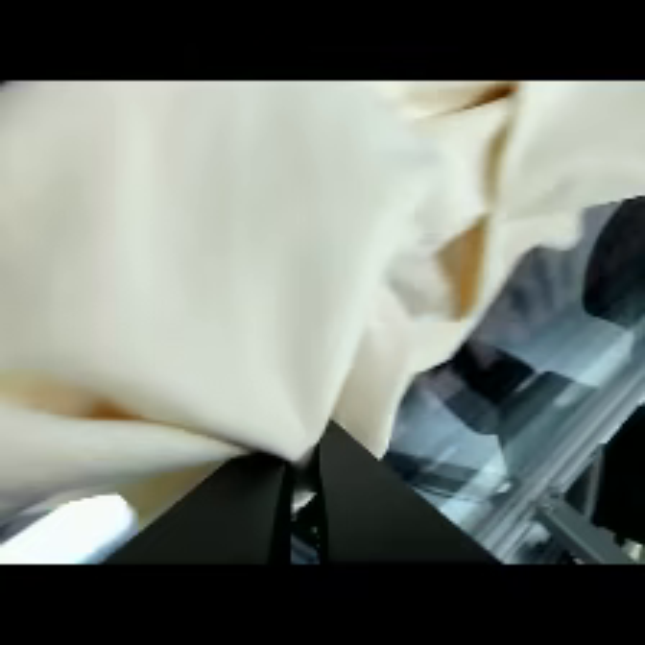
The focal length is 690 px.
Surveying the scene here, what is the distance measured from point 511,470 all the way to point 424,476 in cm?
13.5

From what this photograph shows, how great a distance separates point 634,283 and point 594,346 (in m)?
0.08

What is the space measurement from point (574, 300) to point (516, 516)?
0.20 m

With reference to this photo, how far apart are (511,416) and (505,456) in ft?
0.11

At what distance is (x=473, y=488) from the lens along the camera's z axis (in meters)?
0.53

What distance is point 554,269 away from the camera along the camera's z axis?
1.720 feet

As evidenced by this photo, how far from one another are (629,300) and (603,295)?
0.08 metres

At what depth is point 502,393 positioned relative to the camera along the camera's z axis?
0.54 meters

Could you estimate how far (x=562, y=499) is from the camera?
63.9 cm

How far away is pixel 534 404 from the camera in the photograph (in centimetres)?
58.7

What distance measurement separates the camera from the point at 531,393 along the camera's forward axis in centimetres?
58.0

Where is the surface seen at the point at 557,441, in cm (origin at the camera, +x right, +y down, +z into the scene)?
(24.5, 10.4, 66.2)

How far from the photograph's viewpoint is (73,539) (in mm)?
269

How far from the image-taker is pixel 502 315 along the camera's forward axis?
48.7cm

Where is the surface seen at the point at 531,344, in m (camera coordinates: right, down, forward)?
(0.181, 0.008, 0.543)

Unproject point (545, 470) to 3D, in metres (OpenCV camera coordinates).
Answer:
(0.230, 0.129, 0.649)

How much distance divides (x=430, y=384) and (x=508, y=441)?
0.15 metres

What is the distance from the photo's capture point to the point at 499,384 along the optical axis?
52.6cm
